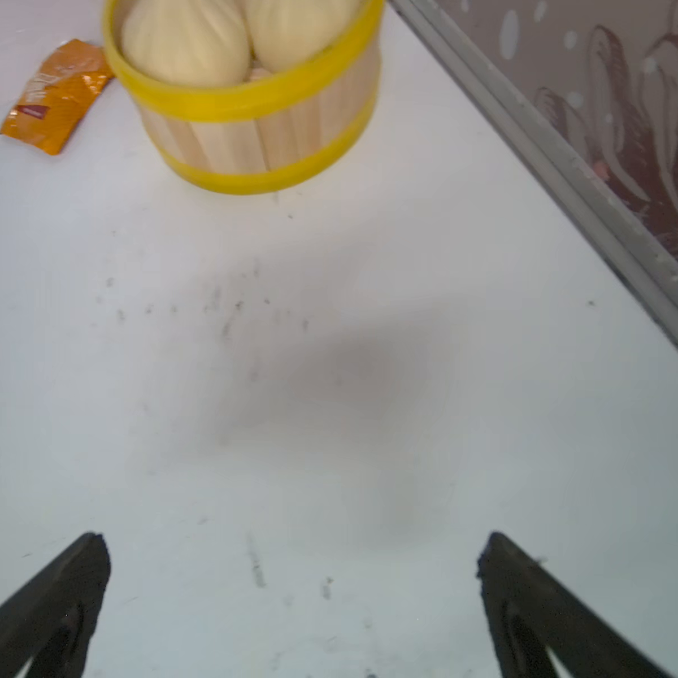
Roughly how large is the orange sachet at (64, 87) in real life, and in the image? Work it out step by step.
Actual span ≈ 9.8 cm
Opposite edges: (25, 143), (95, 45)
Span in pixels = √((95 - 25)² + (143 - 45)²) = 120 px
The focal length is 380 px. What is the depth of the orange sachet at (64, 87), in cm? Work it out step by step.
Distance = focal length · actual span / span in pixels = 380 · 9.8 / 120 = 31.0 cm
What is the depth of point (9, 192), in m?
0.28
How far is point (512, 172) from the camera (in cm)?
22.1
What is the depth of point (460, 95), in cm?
24.5
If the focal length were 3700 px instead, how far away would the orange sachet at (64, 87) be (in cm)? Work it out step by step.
Distance = focal length · actual span / span in pixels = 3700 · 9.8 / 120 = 302.2 cm
